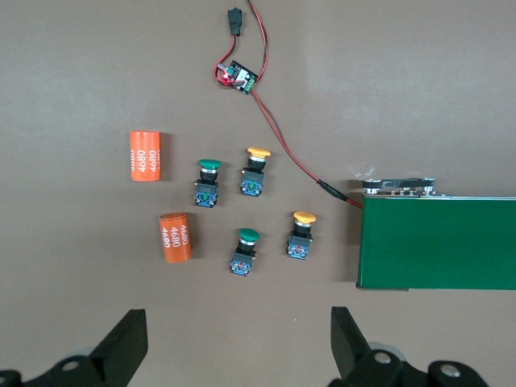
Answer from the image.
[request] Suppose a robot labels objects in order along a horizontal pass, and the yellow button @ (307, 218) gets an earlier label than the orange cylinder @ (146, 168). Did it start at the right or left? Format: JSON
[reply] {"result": "right"}
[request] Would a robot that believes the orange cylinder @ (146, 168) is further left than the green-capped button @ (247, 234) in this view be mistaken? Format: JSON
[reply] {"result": "no"}
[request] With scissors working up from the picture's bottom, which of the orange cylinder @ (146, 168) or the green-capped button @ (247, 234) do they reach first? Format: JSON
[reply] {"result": "the green-capped button"}
